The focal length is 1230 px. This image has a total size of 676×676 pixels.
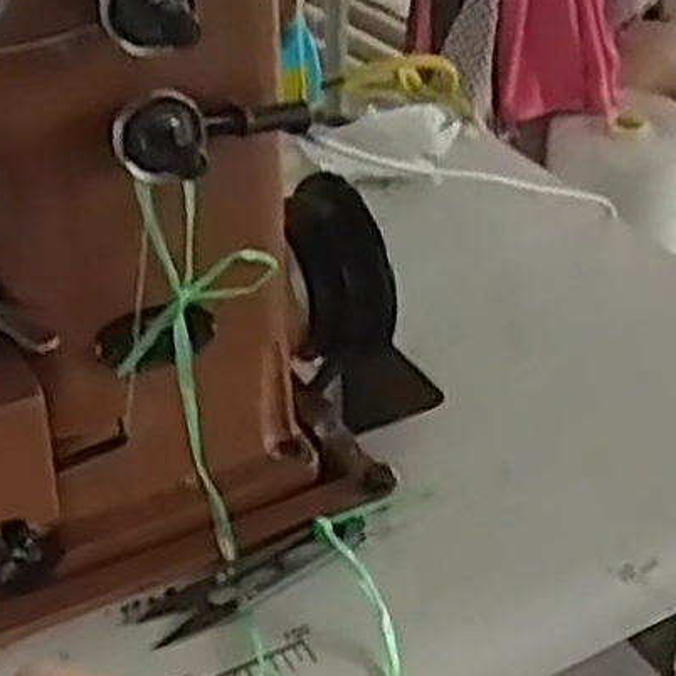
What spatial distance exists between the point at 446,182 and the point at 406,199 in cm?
2.8

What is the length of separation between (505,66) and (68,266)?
2.699 ft

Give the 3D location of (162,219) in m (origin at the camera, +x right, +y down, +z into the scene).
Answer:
(-0.065, -0.044, 0.458)

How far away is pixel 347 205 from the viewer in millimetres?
570

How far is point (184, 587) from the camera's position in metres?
0.503

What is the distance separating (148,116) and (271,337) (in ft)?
0.438

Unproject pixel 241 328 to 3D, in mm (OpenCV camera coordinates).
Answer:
(-41, -4, 518)

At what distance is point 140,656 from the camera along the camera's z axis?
1.578 feet

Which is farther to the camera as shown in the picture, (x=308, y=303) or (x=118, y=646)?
(x=308, y=303)

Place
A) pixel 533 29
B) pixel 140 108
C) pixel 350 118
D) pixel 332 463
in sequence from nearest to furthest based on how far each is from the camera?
pixel 140 108
pixel 332 463
pixel 350 118
pixel 533 29

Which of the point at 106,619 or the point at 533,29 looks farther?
the point at 533,29

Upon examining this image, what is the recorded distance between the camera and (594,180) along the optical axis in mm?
1230

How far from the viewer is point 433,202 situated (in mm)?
786

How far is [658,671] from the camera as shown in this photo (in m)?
0.712

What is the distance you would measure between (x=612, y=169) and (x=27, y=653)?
89.7 cm

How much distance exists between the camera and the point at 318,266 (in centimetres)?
57.7

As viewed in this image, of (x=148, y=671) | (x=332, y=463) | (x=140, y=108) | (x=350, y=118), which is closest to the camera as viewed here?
(x=140, y=108)

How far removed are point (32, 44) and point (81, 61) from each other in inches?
0.68

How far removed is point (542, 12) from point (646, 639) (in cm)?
69.6

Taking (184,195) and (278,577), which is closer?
(184,195)

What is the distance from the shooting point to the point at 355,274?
57.8 cm

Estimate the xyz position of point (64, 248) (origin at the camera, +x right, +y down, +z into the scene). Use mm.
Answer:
(-103, -34, 468)

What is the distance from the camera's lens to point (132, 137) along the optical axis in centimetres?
42.9
